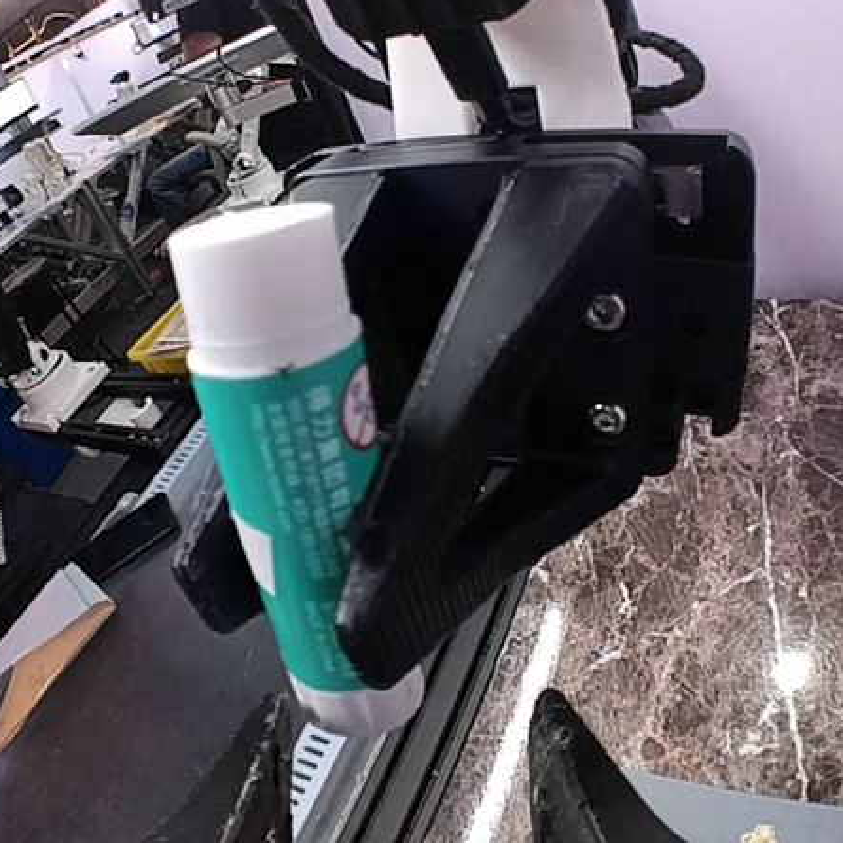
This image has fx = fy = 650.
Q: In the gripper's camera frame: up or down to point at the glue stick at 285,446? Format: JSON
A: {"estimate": "up"}
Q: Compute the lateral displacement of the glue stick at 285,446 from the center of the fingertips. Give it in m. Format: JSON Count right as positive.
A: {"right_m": -0.013}
